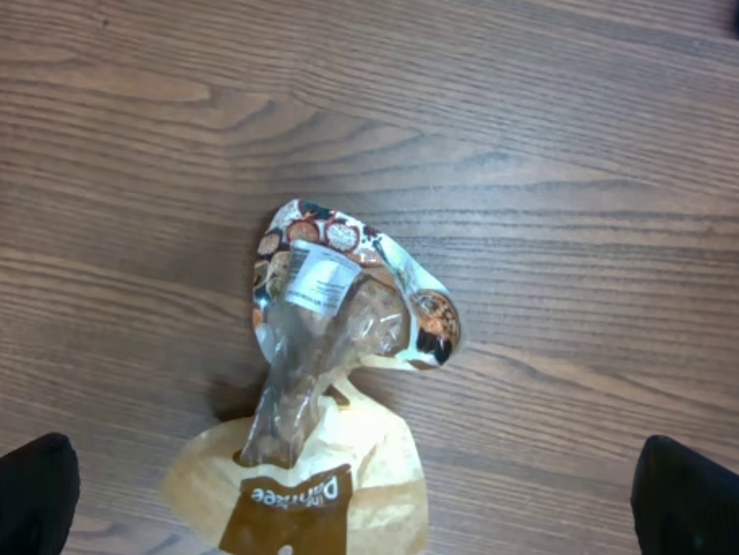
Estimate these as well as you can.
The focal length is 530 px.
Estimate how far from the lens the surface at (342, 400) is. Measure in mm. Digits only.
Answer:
303
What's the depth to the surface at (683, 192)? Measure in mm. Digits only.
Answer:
338
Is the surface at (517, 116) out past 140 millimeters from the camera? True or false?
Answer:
true
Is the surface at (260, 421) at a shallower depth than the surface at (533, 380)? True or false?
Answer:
true
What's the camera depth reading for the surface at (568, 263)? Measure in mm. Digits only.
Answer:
337
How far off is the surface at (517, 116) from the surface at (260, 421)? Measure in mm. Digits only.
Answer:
238
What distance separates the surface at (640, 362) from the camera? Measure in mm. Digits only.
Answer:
345
